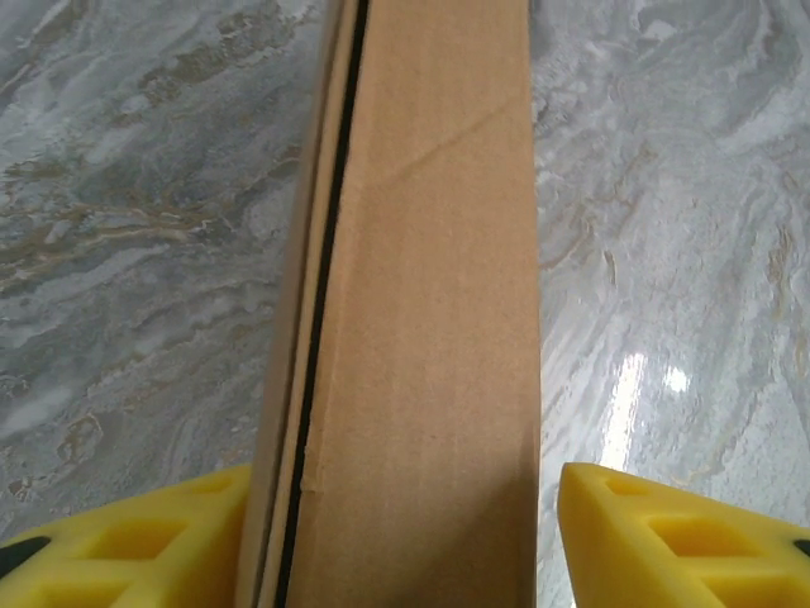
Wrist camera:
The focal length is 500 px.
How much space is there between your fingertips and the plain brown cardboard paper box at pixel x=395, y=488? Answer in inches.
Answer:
0.7 in.
